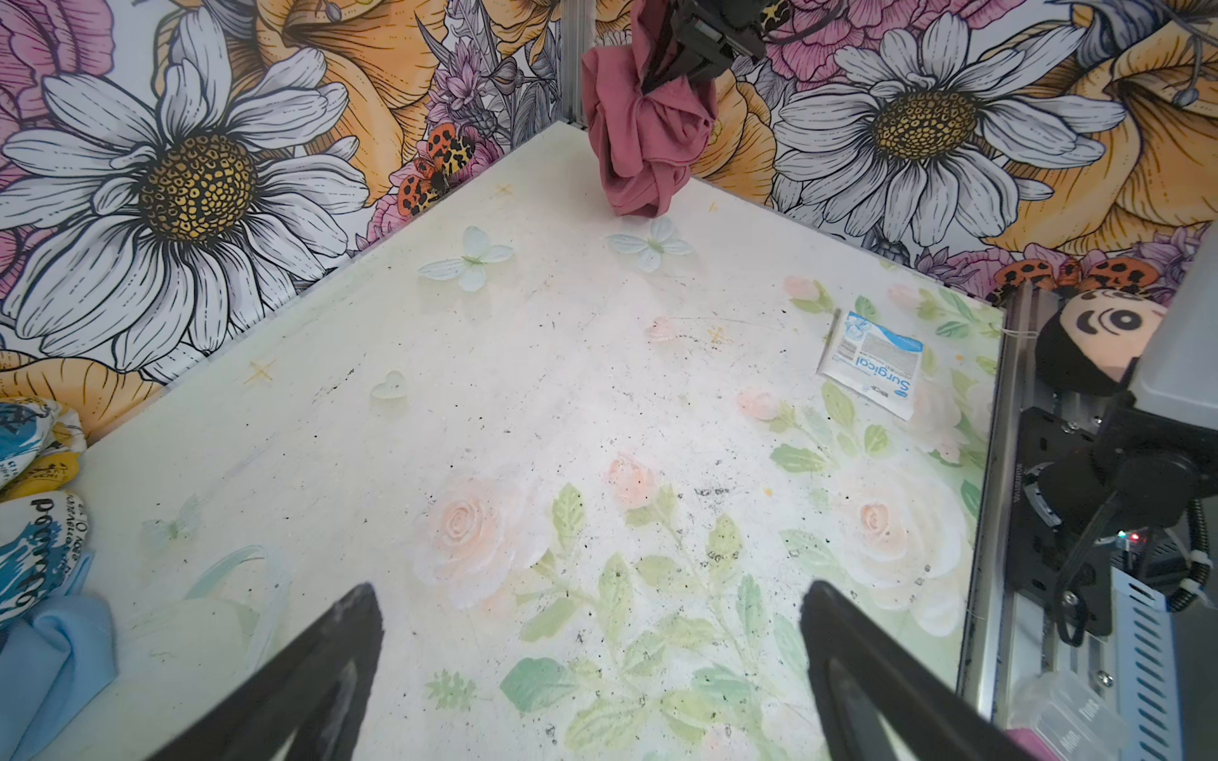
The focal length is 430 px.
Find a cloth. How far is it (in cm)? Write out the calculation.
Pixel: (649, 133)
Opposite edges: (586, 120), (714, 95)
Size in the image = sqrt((714 - 586)^2 + (120 - 95)^2) = 130 px
Physical size: about 14.2 cm
Distance from the camera = focal length * physical size / size in the image = 430 * 14.2 / 130 = 47.0 cm
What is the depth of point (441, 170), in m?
0.620
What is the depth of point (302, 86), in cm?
42.8
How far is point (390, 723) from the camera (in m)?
0.294
